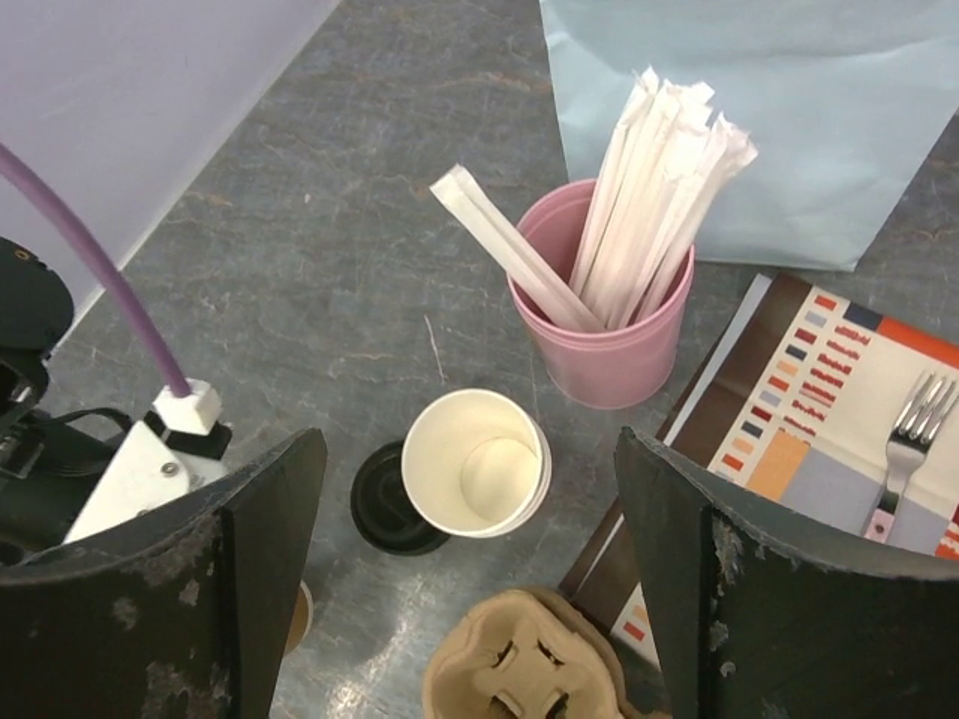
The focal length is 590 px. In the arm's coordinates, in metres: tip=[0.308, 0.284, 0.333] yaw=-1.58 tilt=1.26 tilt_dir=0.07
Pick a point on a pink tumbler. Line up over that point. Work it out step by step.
Pink tumbler: pixel (607, 370)
Spot straight below the gripper: (578, 544)
Gap right in the image ≈ 0.033 m
Gap up in the image ≈ 0.097 m
Image right, in the arm's axes = (cos(yaw), sin(yaw)) = (cos(-1.58), sin(-1.58)) = (-0.009, -1.000)
Image up, in the arm's axes = (-sin(yaw), cos(yaw)) = (1.000, -0.009)
Move = gap right × image right + gap up × image up = 0.033 × (-0.009, -1.000) + 0.097 × (1.000, -0.009) = (0.097, -0.034) m
Target = tip + move = (0.308, 0.284) + (0.097, -0.034) = (0.405, 0.250) m
Length of the move = √(0.097² + (-0.034)²) = 0.103 m
Lined up to begin with (within 0.02 m)? 0.103 ≥ 0.02, so no
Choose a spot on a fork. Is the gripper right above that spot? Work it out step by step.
Fork: pixel (931, 403)
Spot straight below the gripper: (578, 544)
Gap right in the image ≈ 0.249 m
Gap up in the image ≈ 0.084 m
Image right, in the arm's axes = (cos(yaw), sin(yaw)) = (cos(-1.58), sin(-1.58)) = (-0.009, -1.000)
Image up, in the arm's axes = (-sin(yaw), cos(yaw)) = (1.000, -0.009)
Move = gap right × image right + gap up × image up = 0.249 × (-0.009, -1.000) + 0.084 × (1.000, -0.009) = (0.082, -0.250) m
Target = tip + move = (0.308, 0.284) + (0.082, -0.250) = (0.390, 0.034) m
Length of the move = √(0.082² + (-0.250)²) = 0.263 m
Lined up (within 0.02 m)? 0.263 ≥ 0.02, so no
